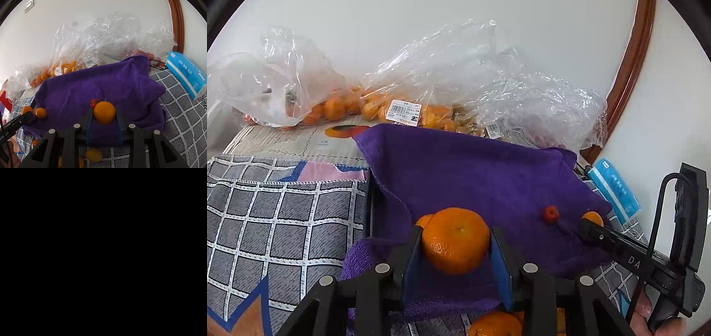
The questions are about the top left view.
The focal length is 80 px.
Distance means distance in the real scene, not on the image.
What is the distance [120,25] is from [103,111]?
0.22 metres

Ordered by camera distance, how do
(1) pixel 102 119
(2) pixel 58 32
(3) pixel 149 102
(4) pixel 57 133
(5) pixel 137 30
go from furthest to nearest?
(2) pixel 58 32
(5) pixel 137 30
(3) pixel 149 102
(1) pixel 102 119
(4) pixel 57 133

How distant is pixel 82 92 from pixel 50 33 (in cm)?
36.4

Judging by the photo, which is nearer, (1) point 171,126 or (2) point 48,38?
(1) point 171,126

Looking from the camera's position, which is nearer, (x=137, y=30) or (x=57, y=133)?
(x=57, y=133)

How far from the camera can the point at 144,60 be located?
0.761ft

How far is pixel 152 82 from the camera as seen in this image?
148 mm

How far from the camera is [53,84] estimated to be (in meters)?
0.27

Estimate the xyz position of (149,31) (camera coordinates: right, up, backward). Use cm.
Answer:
(21.7, 25.6, -30.1)

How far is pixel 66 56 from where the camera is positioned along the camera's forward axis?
321mm

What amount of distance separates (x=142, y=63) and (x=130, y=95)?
118mm

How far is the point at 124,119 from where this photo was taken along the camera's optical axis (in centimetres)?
8.4

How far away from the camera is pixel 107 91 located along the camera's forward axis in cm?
20.7

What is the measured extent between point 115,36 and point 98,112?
218 millimetres

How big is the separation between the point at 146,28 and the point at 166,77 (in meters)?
0.28

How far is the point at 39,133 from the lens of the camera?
0.11 meters

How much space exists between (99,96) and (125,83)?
77 millimetres

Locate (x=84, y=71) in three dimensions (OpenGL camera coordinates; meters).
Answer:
(-0.061, 0.041, -0.260)

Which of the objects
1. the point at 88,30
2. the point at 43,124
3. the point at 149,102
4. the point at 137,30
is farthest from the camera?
the point at 88,30

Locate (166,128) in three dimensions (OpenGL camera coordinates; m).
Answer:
(0.111, -0.077, -0.102)

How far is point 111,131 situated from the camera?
5.08 inches

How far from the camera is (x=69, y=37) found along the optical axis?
291 mm
